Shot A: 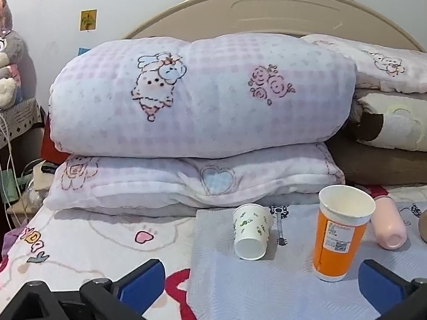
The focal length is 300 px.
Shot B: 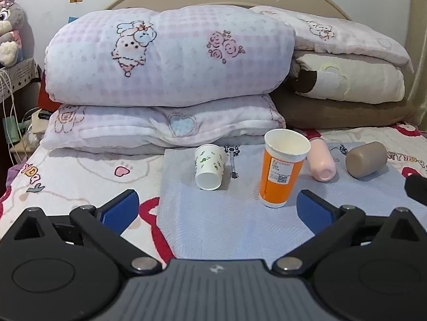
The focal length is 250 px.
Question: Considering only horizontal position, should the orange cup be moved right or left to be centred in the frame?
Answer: Left.

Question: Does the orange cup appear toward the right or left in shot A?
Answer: Right.

